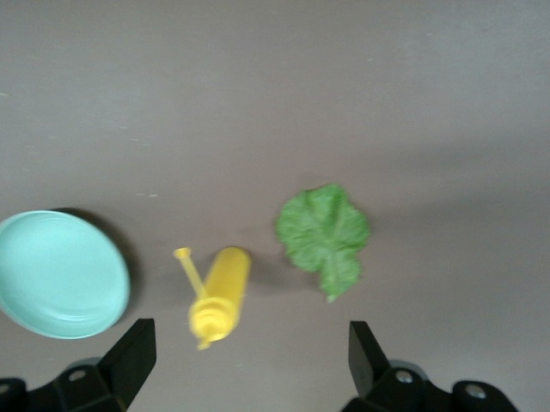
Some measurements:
depth to point 436,390: 10.6 cm.
range to point 303,335: 50.5 cm.
point 139,304 depth estimate: 49.8 cm.
depth at point 369,251: 46.5 cm.
3D distance between point 303,335 and point 139,304: 25.2 cm.
distance from camera to point 297,75: 40.7 cm.
camera range to point 185,332: 51.0 cm.
point 96,182 camera depth: 44.9 cm.
